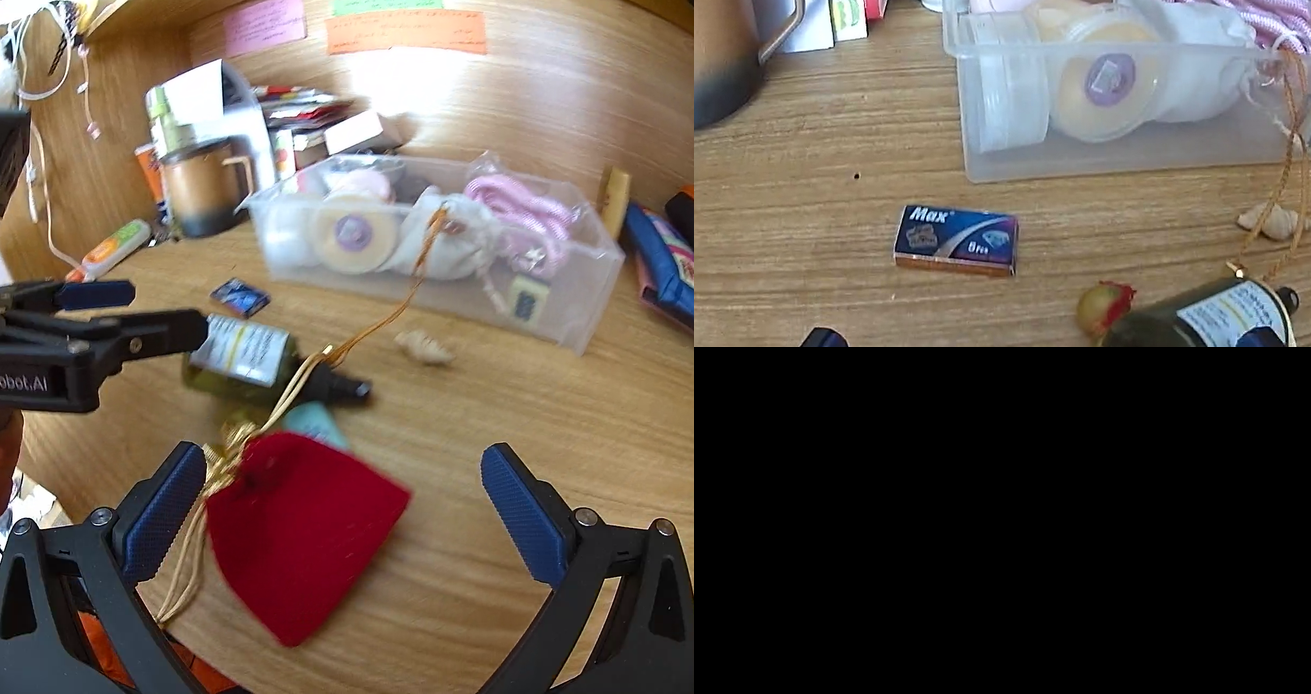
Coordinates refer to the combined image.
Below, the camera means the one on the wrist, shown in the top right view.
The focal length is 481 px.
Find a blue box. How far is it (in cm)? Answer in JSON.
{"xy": [957, 241], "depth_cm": 18.8}
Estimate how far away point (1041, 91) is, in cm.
18.6
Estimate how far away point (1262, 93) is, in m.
0.207
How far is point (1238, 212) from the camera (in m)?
0.227
